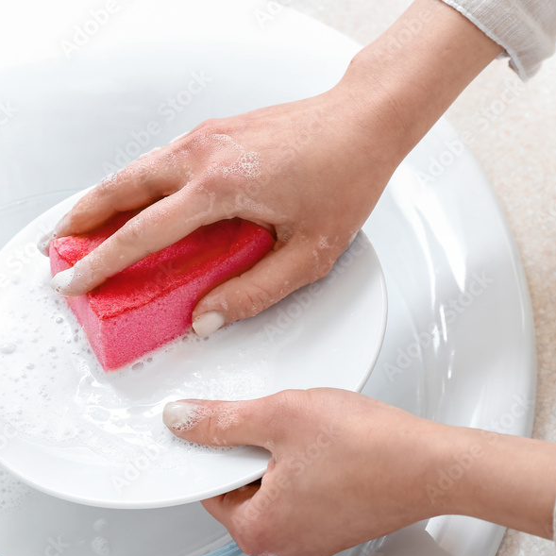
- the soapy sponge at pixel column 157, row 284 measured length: 93mm.
